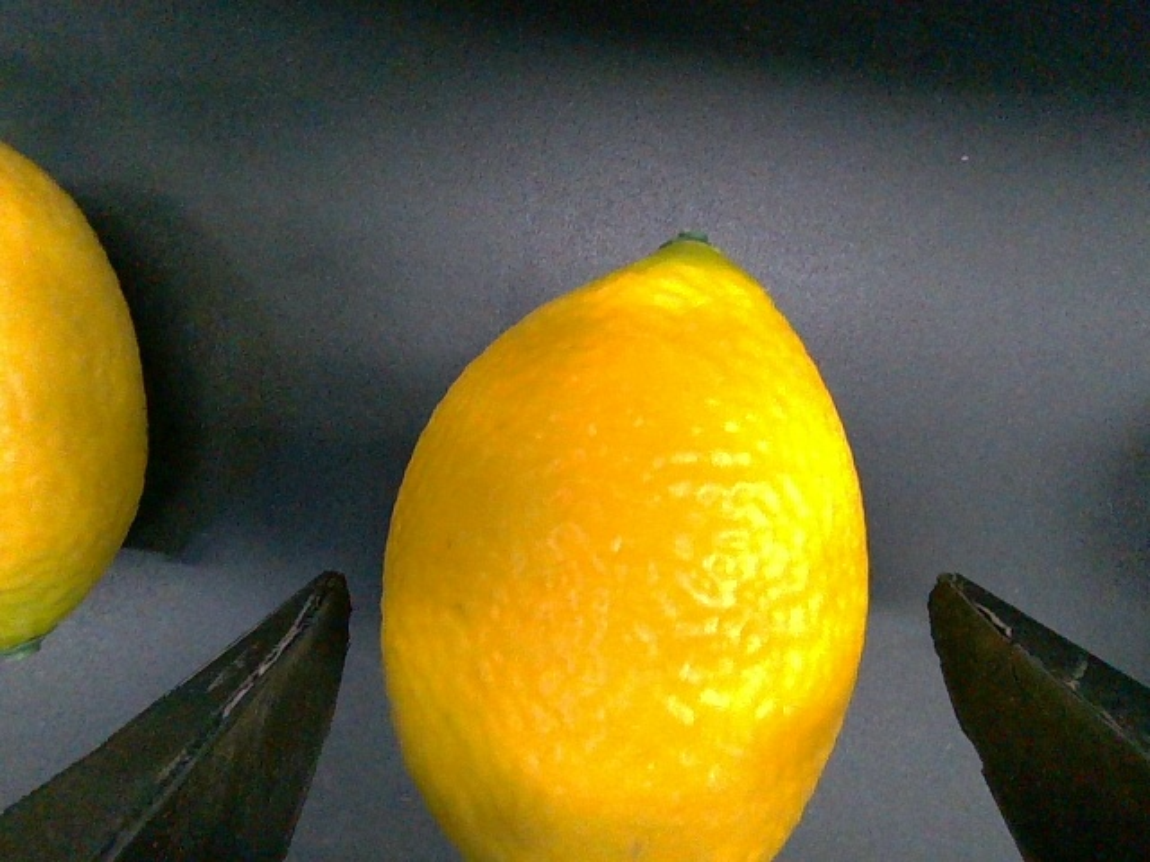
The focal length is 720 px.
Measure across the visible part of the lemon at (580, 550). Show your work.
Physical span ≈ 5.7 cm
Edge pixels: (387, 550), (868, 550)
Span in the image = 868 - 387 = 481 px
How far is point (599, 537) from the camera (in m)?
0.069
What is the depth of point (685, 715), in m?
0.068
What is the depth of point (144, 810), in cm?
6.0
